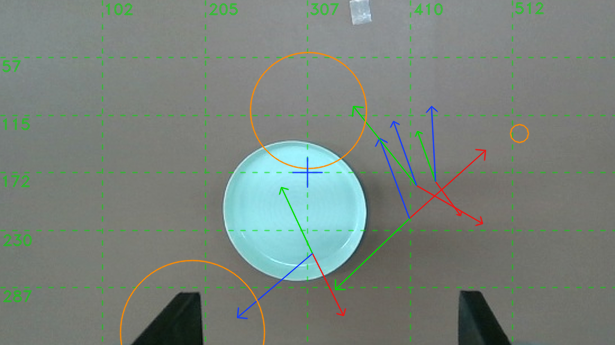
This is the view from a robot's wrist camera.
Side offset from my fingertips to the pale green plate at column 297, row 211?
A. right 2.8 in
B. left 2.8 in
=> B
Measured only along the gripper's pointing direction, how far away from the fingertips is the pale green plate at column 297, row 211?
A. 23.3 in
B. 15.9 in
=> B
